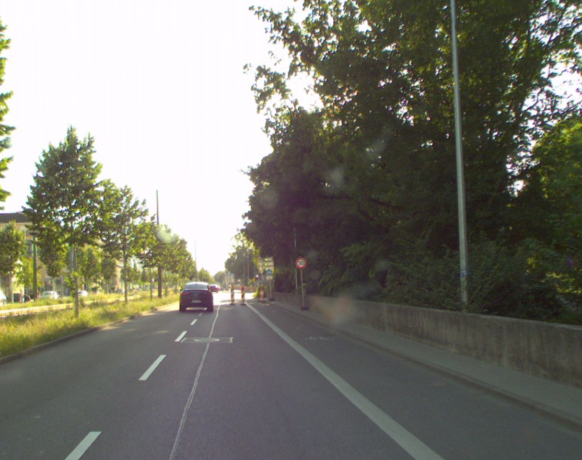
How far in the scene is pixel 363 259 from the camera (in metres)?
22.6

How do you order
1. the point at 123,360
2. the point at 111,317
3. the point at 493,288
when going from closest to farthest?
the point at 123,360 < the point at 493,288 < the point at 111,317

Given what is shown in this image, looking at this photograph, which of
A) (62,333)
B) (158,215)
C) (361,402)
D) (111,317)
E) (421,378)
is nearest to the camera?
(361,402)

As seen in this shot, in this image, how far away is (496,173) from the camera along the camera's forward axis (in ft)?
43.1

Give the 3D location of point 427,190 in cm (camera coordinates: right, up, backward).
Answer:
(404, 114, -1671)

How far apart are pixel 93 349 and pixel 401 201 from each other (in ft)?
29.9

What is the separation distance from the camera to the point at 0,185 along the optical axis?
10.00 metres

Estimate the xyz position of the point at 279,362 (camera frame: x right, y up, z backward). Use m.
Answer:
(-0.28, -2.61, -10.00)

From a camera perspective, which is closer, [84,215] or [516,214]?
[516,214]

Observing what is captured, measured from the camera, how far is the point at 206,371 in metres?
8.75

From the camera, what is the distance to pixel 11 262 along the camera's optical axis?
37.4m

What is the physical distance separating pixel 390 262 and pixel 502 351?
8.57 meters

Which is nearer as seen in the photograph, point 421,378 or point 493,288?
point 421,378

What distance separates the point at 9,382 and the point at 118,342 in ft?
18.5

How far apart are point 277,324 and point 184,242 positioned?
136ft

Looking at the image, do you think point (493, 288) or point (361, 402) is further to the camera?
point (493, 288)

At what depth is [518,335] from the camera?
849cm

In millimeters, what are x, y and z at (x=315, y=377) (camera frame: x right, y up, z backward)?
(348, -2417, -8346)

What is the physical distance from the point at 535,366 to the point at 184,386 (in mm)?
5260

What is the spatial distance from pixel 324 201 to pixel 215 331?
13.0m

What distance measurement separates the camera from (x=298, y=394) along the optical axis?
7.06 m

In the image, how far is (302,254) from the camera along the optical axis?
3412 cm

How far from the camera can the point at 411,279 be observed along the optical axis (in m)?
16.0
